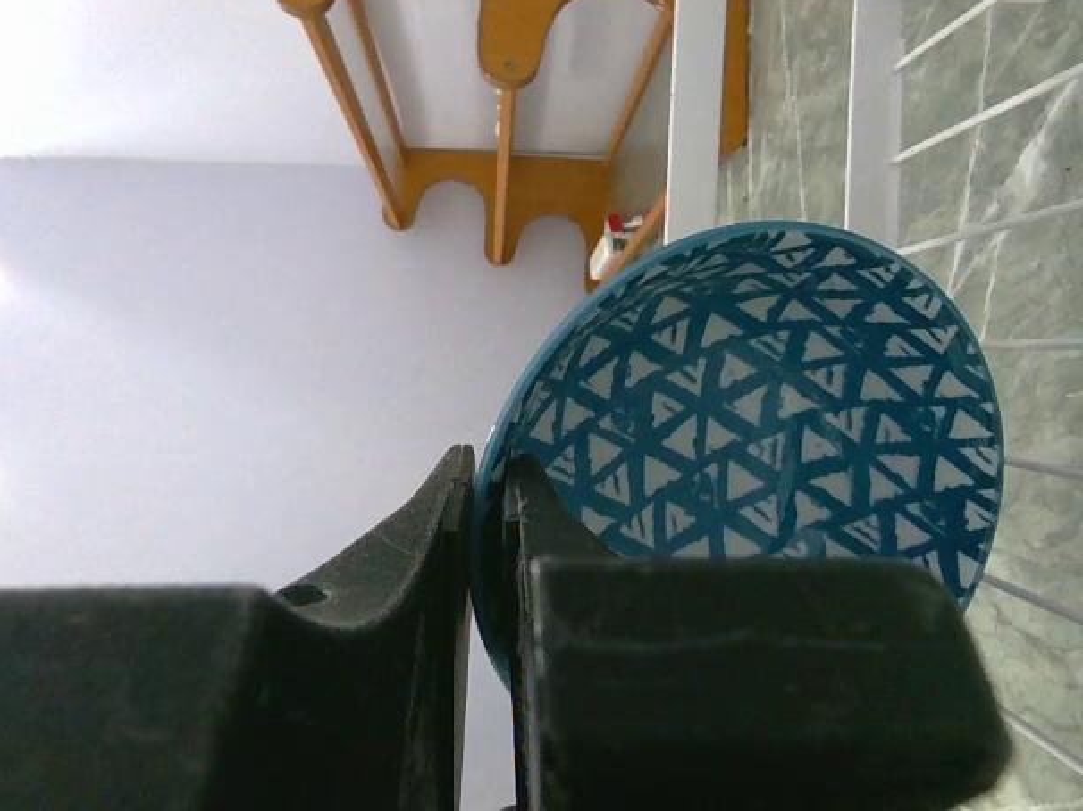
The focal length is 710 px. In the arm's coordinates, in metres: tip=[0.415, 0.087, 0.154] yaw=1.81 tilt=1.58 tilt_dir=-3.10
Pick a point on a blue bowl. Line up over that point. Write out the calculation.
Blue bowl: pixel (771, 390)
Where the gripper would land: (1011, 477)
Error right in the image ≈ -0.001 m
Error up in the image ≈ 0.028 m
Image right, in the arm's axes = (cos(yaw), sin(yaw)) = (cos(1.81), sin(1.81)) = (-0.237, 0.972)
Image up, in the arm's axes = (-sin(yaw), cos(yaw)) = (-0.972, -0.237)
Move = error right · image right + error up · image up = -0.001 · (-0.237, 0.972) + 0.028 · (-0.972, -0.237) = (-0.027, -0.008) m
Goal = tip + move = (0.415, 0.087) + (-0.027, -0.008) = (0.388, 0.079) m
Length of the move = √((-0.027)² + (-0.008)²) = 0.028 m
Lined up already (within 0.02 m)? 0.028 ≥ 0.02, so no
